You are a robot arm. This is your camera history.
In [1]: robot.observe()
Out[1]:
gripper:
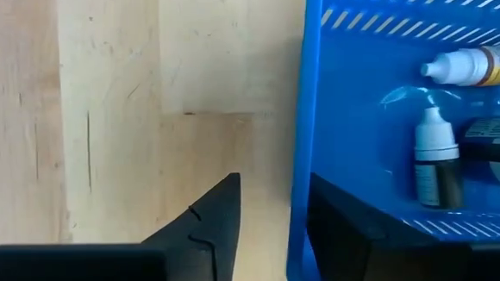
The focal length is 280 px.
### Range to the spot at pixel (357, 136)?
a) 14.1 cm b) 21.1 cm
a

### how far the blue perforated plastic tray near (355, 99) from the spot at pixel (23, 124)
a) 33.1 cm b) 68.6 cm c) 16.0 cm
c

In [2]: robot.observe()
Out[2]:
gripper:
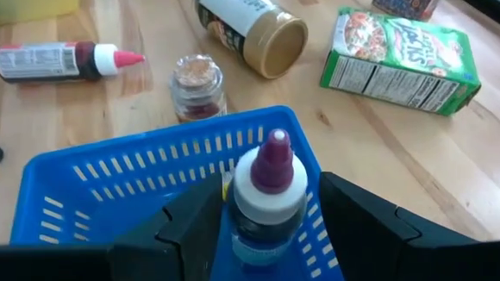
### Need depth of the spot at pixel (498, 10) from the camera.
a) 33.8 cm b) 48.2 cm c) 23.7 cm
a

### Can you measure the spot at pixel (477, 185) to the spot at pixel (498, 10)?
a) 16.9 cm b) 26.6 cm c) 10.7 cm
b

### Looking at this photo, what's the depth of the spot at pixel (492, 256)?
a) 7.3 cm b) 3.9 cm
b

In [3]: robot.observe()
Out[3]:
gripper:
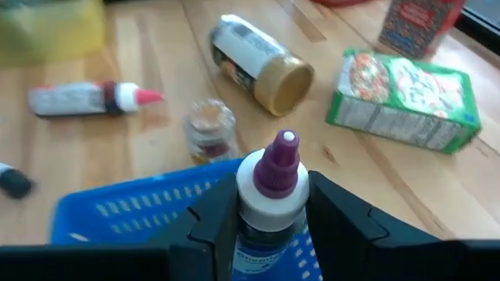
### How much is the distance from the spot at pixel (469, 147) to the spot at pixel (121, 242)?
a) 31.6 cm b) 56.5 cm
a

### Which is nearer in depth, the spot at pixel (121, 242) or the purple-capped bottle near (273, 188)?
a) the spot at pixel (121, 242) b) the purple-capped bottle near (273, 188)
b

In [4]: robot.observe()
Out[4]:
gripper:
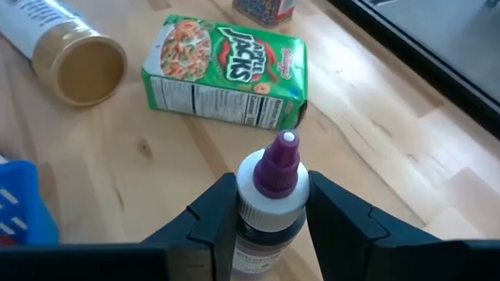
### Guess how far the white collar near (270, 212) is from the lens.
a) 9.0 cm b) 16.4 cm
a

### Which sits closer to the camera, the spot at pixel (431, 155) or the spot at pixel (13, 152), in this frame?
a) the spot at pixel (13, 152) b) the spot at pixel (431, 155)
a

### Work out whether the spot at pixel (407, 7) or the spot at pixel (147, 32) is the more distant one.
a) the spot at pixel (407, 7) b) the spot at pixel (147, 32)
a

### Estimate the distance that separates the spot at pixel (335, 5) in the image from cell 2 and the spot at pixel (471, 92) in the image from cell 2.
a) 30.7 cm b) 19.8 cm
b

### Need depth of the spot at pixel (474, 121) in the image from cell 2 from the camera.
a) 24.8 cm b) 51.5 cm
a

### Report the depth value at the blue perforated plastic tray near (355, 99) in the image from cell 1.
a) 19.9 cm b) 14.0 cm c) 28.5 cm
b

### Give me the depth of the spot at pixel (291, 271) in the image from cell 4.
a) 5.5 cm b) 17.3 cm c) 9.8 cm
b

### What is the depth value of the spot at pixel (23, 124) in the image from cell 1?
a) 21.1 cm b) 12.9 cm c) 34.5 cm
b

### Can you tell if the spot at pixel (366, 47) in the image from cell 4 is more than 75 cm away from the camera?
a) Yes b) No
b

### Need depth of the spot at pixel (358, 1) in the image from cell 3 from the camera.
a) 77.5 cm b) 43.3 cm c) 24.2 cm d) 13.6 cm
b

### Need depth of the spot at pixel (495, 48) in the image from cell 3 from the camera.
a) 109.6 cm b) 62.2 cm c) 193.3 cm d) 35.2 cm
d

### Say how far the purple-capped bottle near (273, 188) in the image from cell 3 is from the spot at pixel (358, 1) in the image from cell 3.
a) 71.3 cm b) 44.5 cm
b

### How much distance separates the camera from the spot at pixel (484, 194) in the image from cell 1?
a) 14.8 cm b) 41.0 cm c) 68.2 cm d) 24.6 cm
a

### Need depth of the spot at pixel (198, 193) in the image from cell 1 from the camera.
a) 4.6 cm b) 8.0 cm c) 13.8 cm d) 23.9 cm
c

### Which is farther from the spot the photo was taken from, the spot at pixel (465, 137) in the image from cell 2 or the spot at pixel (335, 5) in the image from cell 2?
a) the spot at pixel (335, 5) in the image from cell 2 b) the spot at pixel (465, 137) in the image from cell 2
a

